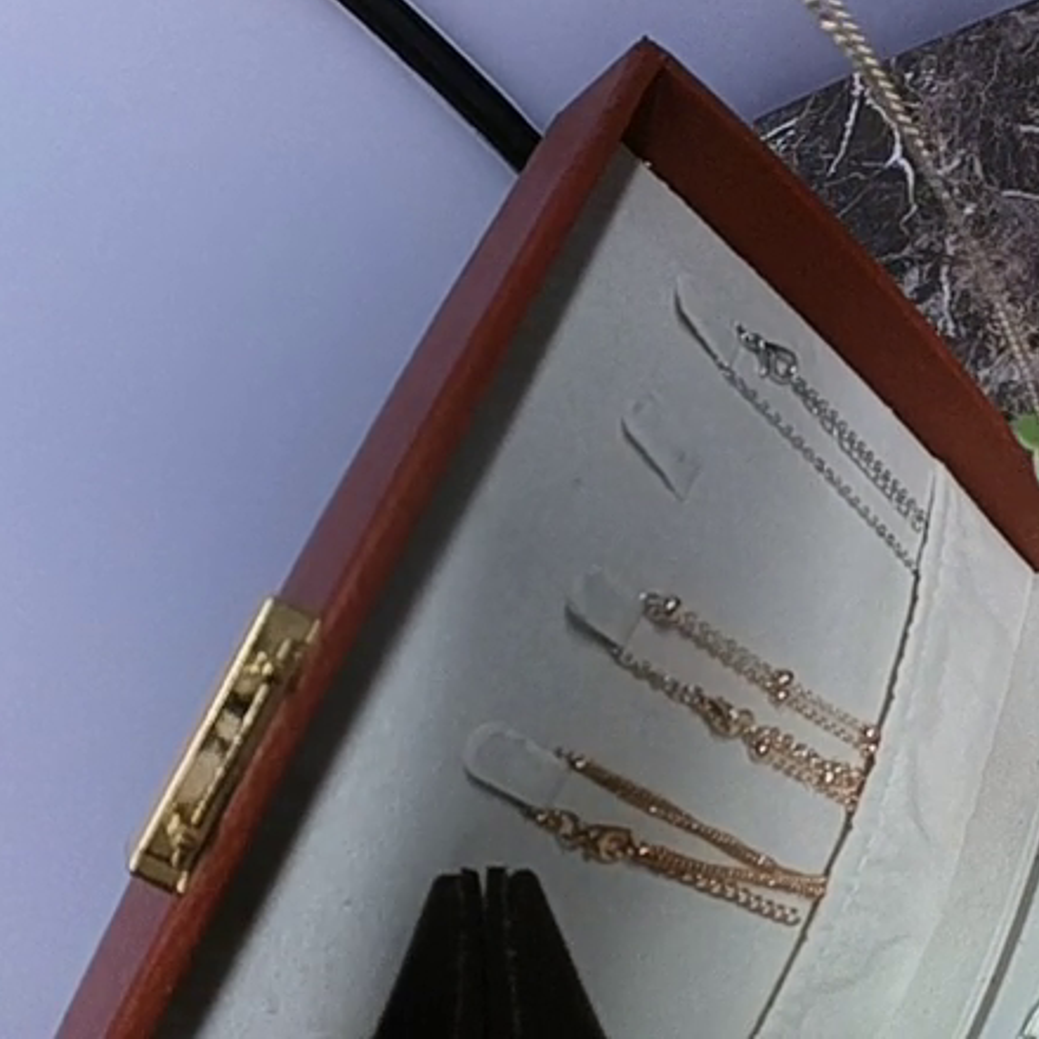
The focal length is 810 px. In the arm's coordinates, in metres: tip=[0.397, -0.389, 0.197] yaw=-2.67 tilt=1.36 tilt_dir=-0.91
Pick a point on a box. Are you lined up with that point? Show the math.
Box: at (565, 435)
Going straight down, the gripper lands at: (629, 947)
Offset right in the picture ≈ 0.030 m (measured parallel to the ground, though from here the point appears left of the landing spot)
Offset up in the picture ≈ 0.053 m
Picture right, in the arm's axes = (cos(yaw), sin(yaw)) = (cos(-2.67), sin(-2.67)) = (-0.891, -0.454)
Picture up, in the arm's axes = (-sin(yaw), cos(yaw)) = (0.454, -0.891)
Move = offset right * picture right + offset up * picture up = 0.030 * (-0.891, -0.454) + 0.053 * (0.454, -0.891) = (-0.003, -0.061) m
Target = tip + move = (0.397, -0.389) + (-0.003, -0.061) = (0.394, -0.450) m
Distance to move = sqrt((-0.003)^2 + (-0.061)^2) = 0.061 m
Lined up (within 0.02 m)? 0.061 >= 0.02, so no
